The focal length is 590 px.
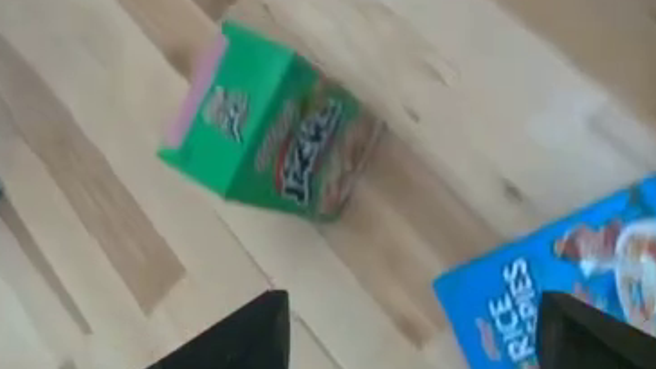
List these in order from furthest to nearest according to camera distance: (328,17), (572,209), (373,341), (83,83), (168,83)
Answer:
(83,83), (168,83), (328,17), (373,341), (572,209)

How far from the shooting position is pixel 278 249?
37.9 cm

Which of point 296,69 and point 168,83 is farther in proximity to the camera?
point 168,83

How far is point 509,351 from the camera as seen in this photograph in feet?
0.880

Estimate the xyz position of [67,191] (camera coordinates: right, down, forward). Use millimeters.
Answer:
(-202, 6, 465)

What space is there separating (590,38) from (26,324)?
450mm

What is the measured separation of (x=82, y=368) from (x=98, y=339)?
0.085 feet

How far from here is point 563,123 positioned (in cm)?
31.7

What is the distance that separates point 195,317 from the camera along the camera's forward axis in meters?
0.398

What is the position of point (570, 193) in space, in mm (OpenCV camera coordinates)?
(132, 5, 309)

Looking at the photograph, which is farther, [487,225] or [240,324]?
[487,225]

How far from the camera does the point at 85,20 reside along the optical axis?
0.483 metres

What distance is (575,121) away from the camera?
12.36 inches

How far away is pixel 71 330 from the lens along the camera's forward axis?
44.2 cm

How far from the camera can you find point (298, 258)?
0.372m

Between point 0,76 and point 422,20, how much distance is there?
1.216 feet

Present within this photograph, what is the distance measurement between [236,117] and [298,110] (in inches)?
1.20

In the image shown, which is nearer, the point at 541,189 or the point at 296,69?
the point at 296,69

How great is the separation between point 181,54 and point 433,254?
238 millimetres

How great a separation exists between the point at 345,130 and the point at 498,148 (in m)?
0.089

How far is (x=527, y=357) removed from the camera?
0.264 m

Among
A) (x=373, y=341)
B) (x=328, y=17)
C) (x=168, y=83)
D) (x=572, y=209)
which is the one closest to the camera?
(x=572, y=209)

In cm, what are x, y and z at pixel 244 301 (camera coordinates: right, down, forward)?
(-5.5, 7.8, 38.4)
